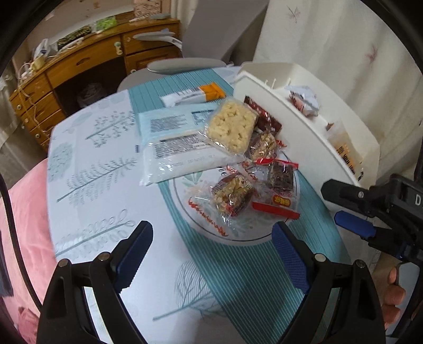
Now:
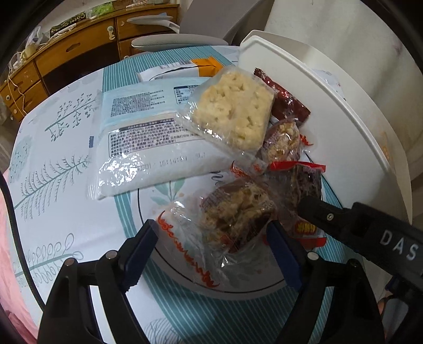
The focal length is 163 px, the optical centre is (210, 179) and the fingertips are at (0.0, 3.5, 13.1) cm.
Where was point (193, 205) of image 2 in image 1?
[208, 186]
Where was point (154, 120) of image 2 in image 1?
[182, 136]
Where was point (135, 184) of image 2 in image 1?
[172, 175]
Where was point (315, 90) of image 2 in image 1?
[284, 111]
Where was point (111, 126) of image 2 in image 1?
[154, 138]
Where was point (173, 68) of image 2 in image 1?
[187, 95]
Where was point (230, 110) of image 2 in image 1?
[228, 130]
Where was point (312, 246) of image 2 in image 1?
[287, 216]
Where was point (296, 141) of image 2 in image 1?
[273, 145]
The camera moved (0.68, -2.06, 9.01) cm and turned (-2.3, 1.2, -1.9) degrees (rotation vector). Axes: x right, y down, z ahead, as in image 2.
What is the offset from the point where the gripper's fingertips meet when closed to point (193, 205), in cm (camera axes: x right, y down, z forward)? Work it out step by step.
Match in image 1: (208, 186)
Lens distortion: small
Corrected for the turn = (208, 186) rotated by (2.3, -1.2, 1.9) degrees = (204, 179)
Disparity in y = 179 - 205 = -26 px
Pixels from centre = 179 - 179 = 0 px
Depth = (focal length * move down - pixels from centre * move ahead) / disparity = (163 * (-2.06) - 0 * 9.01) / (-26) = (-335.78 - 0) / (-26) = -335.78 / (-26) = 12.9 cm
Right of the camera = (x - centre x) * depth / focal length = (193 - 210) * 12.9 / 163 = -1.3 cm
Down from the camera = (y - centre y) * depth / focal length = (205 - 179) * 12.9 / 163 = 2.1 cm
Offset = (right, down, depth) - fingertips = (-1.3, 2.1, 12.9) - (0.0, 3.5, 13.1) = (-1.3, -1.4, -0.2) cm
Between the fingers? maybe
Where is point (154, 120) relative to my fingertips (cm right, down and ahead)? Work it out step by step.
Match in image 1: (182, 136)
Lens distortion: too large to triangulate
Depth by eye ~ 12.9 cm
Right of the camera ~ -4.9 cm
Down from the camera ~ -5.1 cm
Offset = (right, down, depth) - fingertips = (-4.9, -5.1, 12.9) - (0.0, 3.5, 13.1) = (-4.9, -8.6, -0.2) cm
Between the fingers? no
